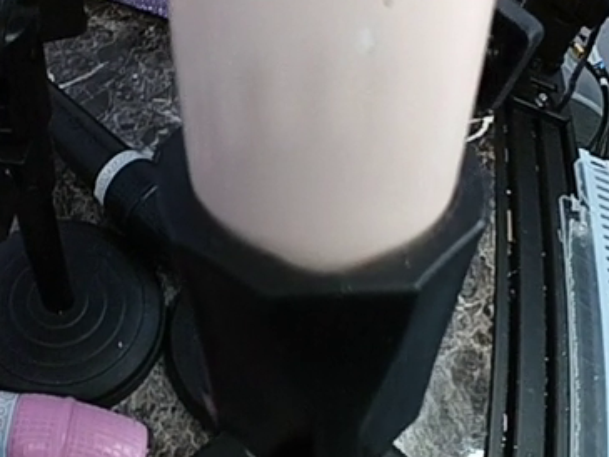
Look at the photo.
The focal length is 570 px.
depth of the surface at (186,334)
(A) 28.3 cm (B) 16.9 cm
A

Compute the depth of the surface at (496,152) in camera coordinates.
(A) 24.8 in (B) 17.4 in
B

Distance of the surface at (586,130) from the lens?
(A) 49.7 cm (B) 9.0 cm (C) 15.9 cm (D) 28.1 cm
A

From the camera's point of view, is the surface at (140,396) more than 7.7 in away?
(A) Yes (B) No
A

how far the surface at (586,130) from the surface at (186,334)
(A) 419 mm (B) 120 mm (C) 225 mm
A

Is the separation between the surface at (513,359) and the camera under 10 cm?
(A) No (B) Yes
A

